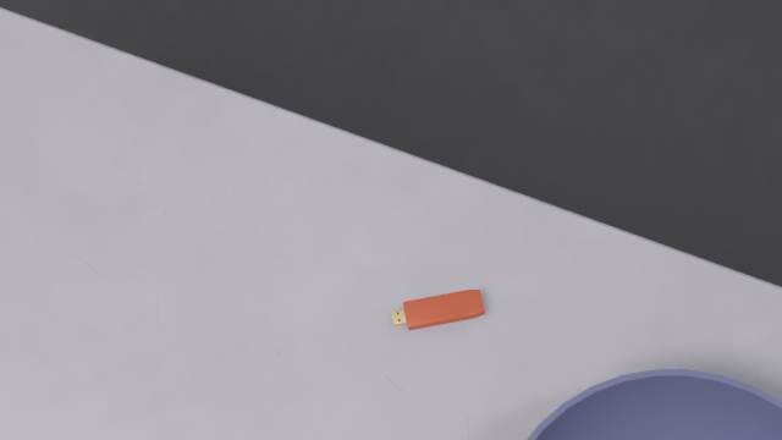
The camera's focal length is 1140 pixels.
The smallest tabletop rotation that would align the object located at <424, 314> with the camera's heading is 78°.
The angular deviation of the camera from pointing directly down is 21°.
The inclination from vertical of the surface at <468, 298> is 88°.
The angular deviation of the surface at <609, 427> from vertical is 36°.
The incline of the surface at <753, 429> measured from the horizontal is 61°.
